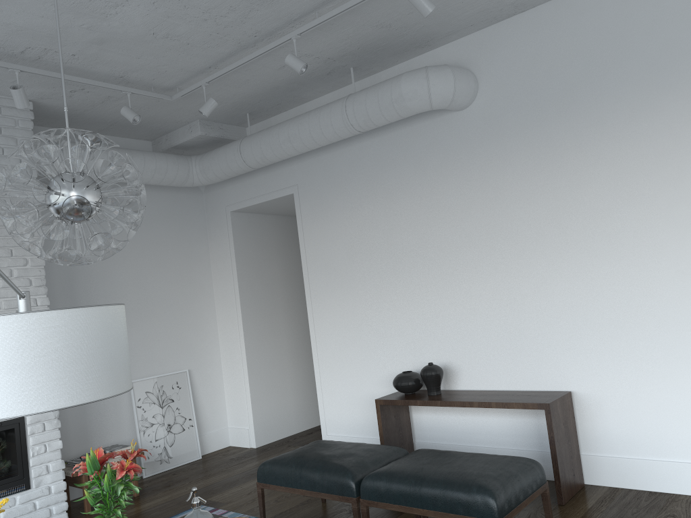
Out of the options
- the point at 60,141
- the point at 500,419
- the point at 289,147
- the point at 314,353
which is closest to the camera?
the point at 60,141

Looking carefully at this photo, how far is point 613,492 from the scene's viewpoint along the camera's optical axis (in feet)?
12.3

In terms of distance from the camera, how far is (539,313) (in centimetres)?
413

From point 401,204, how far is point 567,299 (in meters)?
1.51

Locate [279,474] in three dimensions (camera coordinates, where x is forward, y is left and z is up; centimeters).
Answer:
(368, 41, -132)

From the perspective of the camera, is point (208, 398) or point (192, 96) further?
point (208, 398)

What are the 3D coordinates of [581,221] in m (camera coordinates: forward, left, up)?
(3.93, -1.55, 0.25)

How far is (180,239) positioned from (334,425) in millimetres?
2488

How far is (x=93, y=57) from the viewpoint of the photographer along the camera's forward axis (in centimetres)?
404

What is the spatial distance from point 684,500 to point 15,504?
14.3 ft

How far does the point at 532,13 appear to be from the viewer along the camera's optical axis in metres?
4.10

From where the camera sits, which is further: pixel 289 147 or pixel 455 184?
pixel 289 147

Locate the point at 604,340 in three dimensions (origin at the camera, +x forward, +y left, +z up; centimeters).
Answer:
(386, -167, -53)

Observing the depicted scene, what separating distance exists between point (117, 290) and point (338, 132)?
102 inches

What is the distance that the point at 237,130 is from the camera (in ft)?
19.5

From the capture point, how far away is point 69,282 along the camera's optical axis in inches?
207

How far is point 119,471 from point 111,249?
0.86 m

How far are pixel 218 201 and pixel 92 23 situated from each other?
9.45 feet

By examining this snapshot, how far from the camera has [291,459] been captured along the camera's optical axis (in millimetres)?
3692

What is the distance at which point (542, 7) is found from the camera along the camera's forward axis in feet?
13.3

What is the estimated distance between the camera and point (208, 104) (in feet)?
14.8

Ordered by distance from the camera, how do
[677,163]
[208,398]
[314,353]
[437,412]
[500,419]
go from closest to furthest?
[677,163] < [500,419] < [437,412] < [314,353] < [208,398]

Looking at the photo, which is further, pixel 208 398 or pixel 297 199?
pixel 208 398
